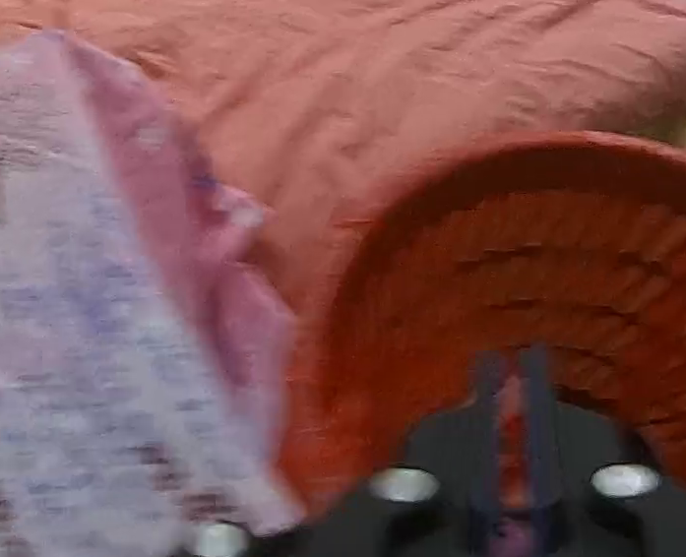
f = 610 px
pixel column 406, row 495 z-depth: 0.081 m
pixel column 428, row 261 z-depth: 0.311 m
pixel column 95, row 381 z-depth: 0.200 m
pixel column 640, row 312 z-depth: 0.342 m
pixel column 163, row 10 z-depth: 0.909 m
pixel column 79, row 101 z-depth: 0.315 m
